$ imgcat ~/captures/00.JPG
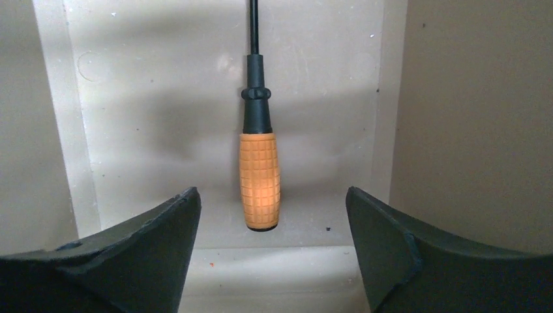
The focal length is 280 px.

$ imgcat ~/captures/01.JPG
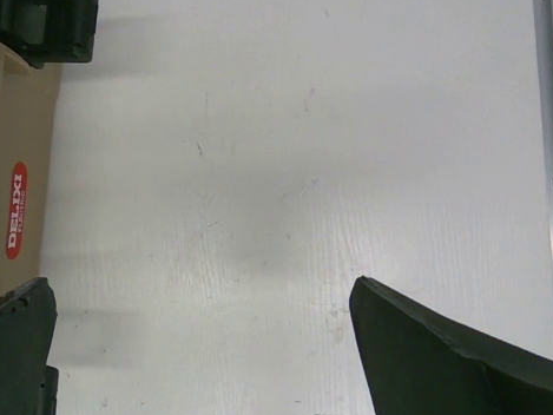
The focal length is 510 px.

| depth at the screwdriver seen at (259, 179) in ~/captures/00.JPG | 6.2 inches |
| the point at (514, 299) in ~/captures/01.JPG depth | 18.0 inches |
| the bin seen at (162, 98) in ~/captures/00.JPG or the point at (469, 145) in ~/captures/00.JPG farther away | The bin seen at (162, 98) in ~/captures/00.JPG |
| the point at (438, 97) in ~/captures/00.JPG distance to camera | 5.0 inches |
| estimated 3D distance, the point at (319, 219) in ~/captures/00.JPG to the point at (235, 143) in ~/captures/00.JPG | 2.9 inches |
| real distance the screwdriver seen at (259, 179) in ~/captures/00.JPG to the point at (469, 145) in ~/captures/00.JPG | 3.9 inches |
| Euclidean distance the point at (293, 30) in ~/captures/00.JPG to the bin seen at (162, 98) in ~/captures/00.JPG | 3.2 inches |
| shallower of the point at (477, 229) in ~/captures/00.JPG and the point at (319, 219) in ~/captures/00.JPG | The point at (477, 229) in ~/captures/00.JPG |
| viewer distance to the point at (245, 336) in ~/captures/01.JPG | 17.8 inches |
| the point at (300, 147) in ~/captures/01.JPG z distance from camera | 17.9 inches |
